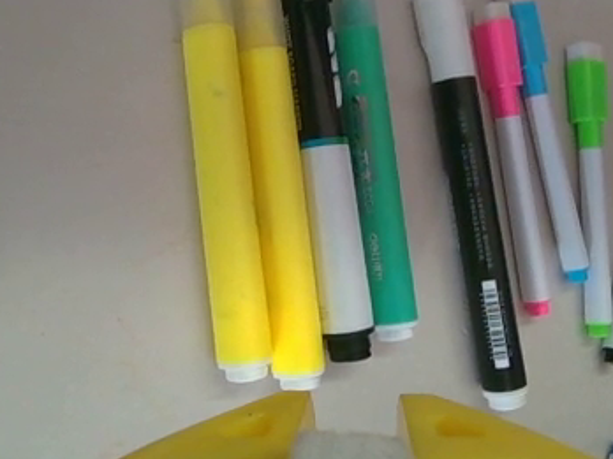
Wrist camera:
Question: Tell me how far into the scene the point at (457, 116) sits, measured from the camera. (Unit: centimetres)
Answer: Roughly 22.8cm.

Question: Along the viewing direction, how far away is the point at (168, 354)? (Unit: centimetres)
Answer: It's about 19.4cm away.

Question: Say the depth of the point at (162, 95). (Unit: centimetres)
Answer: Estimated at 19.4cm.

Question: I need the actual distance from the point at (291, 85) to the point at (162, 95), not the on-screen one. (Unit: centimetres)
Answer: Estimated: 3.7cm.

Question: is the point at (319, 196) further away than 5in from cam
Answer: Yes.

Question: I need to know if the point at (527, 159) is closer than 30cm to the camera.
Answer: Yes.

